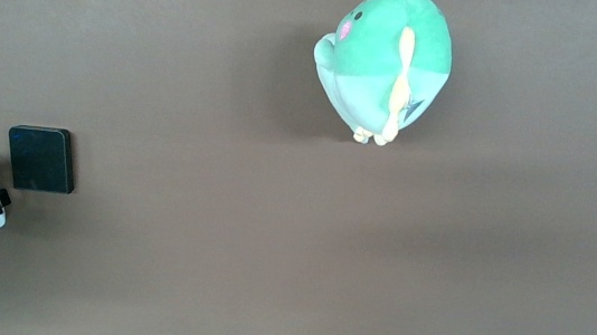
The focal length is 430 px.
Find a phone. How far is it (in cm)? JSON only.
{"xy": [43, 159], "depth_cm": 55.0}
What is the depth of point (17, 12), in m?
0.513
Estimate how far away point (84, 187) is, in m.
0.574
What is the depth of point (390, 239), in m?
0.587
